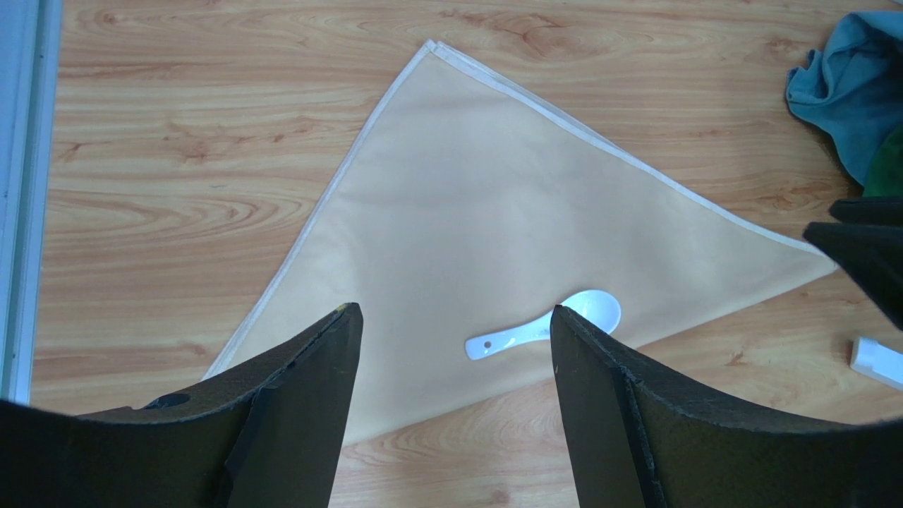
1. Quick check: fingertips to the spoon handle, along the approach axis, how far (cm)? Digits only.
11.6
2. In order to align with the spoon handle, should the arm translate left or right?
right
